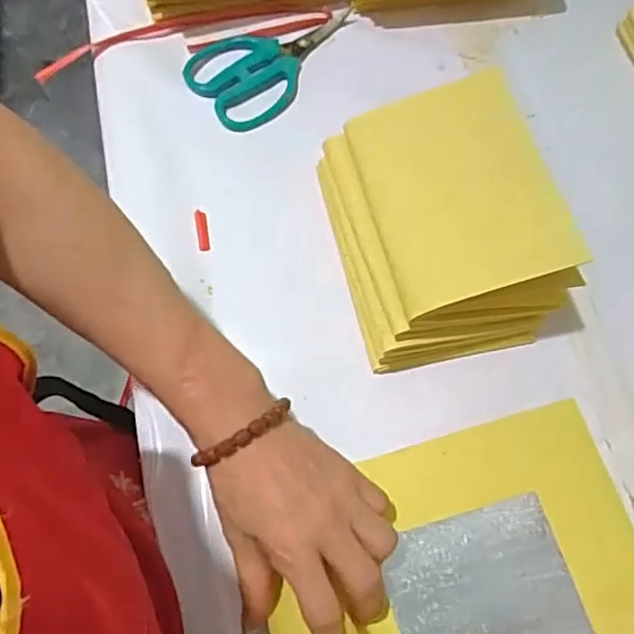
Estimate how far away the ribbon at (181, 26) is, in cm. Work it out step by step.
Edge pixels: (40, 69), (328, 11)
True size ≈ 24.2 cm
Size in the image = √((328 − 40)² + (69 − 11)²) = 294 px
Focal length ≈ 660 px
Distance = focal length × true size ÷ size in the image = 660 × 24.2 ÷ 294 = 54.3 cm
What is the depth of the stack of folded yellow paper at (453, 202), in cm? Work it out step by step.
Edge pixels: (411, 95), (501, 349)
True size ≈ 17.6 cm
Size in the image = √((501 − 411)² + (349 − 95)²) = 269 px
Distance = focal length × true size ÷ size in the image = 660 × 17.6 ÷ 269 = 43.2 cm
